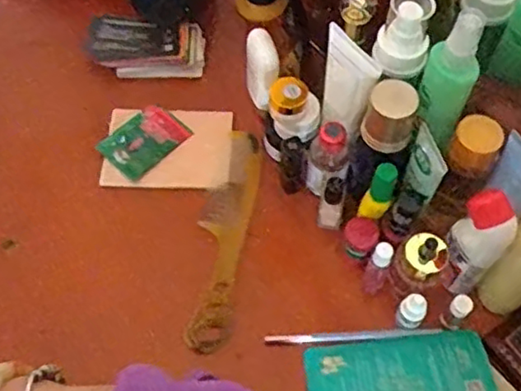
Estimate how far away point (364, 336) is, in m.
0.538
